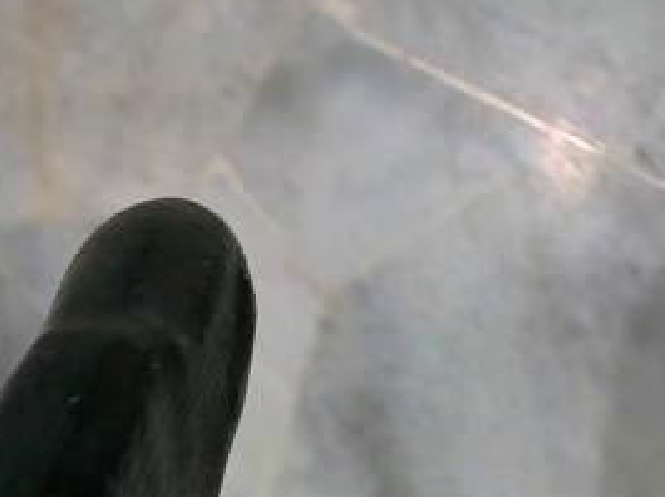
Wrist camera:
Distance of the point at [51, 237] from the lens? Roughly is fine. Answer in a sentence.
I'd say 68cm.
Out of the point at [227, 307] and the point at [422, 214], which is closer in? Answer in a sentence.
The point at [227, 307] sits closer.
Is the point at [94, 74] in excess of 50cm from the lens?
yes
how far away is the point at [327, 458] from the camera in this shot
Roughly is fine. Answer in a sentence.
I'd estimate 64cm.
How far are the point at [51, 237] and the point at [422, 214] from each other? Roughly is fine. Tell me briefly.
Roughly 24cm.
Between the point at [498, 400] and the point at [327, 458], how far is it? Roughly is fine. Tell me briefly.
11cm
